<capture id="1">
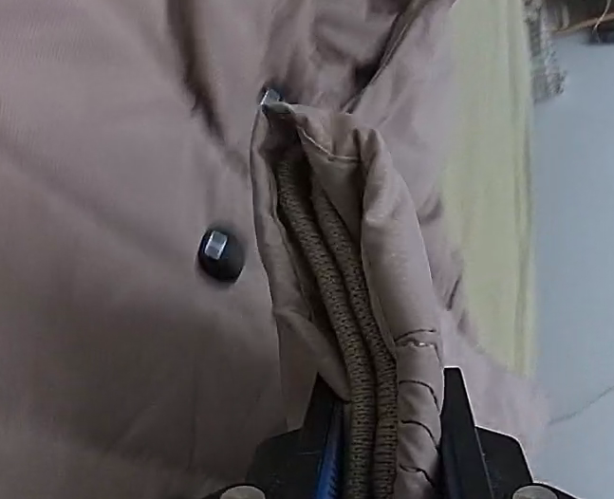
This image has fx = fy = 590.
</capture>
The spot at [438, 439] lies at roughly 10.1 centimeters from the camera.
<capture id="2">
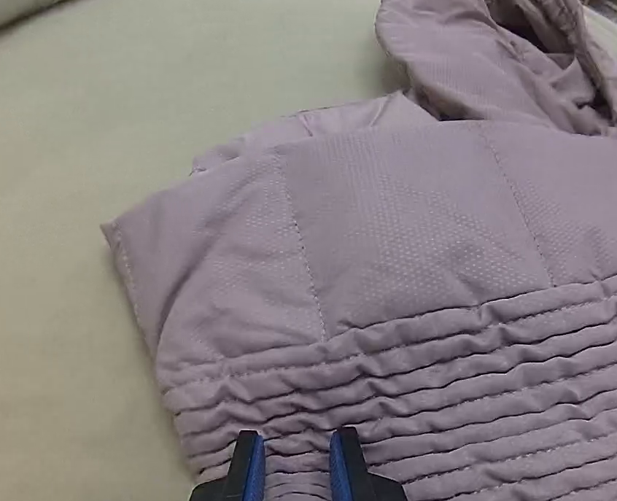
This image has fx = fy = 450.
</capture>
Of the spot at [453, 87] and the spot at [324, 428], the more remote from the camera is the spot at [453, 87].
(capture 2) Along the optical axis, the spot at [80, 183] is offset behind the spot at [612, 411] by 14.1 centimeters.
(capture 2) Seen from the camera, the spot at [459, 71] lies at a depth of 26.4 centimeters.
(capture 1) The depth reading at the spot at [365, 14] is 36.7 centimeters.
